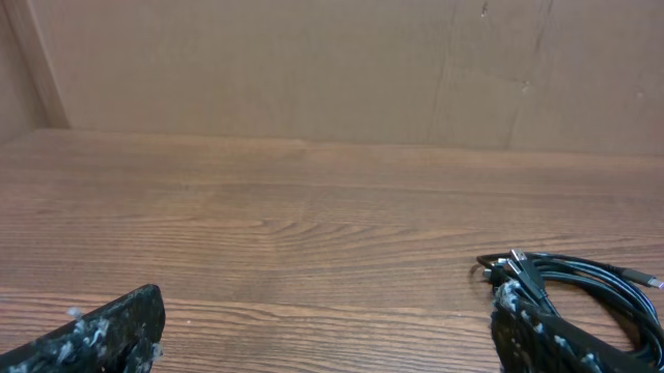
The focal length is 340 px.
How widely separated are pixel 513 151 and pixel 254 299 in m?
0.53

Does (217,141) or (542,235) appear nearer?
(542,235)

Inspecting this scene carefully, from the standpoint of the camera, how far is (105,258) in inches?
13.48

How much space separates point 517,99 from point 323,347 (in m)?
0.53

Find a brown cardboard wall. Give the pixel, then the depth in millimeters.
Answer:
[332, 62], 560 millimeters

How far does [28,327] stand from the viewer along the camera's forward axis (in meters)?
0.27

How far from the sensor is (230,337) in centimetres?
27.2

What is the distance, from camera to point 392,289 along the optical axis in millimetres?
321

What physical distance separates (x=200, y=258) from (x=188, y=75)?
1.215ft

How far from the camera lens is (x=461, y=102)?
586 millimetres

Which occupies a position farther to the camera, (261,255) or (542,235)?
(542,235)

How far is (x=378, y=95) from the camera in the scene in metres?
0.58

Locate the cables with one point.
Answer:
(582, 282)

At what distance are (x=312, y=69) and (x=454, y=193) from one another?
305 mm

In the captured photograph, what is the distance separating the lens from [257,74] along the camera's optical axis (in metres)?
0.57

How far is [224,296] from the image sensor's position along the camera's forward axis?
0.31 m

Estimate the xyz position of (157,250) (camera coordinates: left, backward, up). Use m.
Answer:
(0.187, -0.357, -0.067)

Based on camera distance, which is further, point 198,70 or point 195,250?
point 198,70

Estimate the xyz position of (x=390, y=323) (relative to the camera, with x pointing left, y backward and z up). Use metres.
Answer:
(-0.049, -0.287, -0.117)
